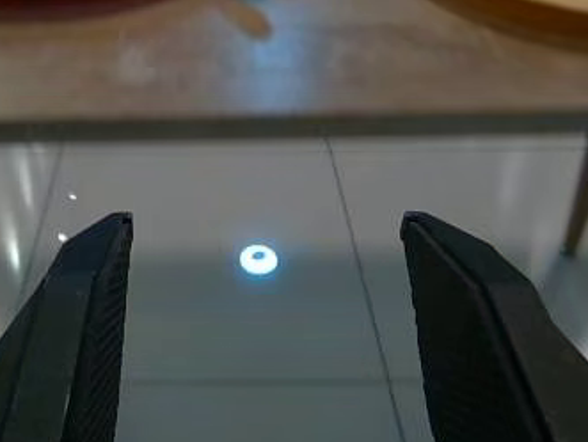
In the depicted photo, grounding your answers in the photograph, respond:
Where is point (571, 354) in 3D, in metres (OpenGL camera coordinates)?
(0.028, -0.014, -0.083)

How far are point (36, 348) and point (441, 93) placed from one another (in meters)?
0.239

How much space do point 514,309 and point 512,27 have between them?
0.922 ft

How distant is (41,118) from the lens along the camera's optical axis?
260 millimetres

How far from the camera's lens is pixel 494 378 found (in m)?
0.083

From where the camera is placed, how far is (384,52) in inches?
12.41

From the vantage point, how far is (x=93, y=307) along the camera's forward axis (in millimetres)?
82

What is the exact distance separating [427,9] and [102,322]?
304mm

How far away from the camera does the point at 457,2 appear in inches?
14.12

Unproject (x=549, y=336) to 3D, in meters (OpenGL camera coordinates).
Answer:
(0.027, -0.012, -0.085)

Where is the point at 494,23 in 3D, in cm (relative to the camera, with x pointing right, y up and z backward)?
(9.2, 9.1, -34.3)

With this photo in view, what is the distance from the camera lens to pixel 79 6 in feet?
1.083

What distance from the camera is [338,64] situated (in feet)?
0.999

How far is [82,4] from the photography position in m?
0.332

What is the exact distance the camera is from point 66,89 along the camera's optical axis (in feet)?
0.905
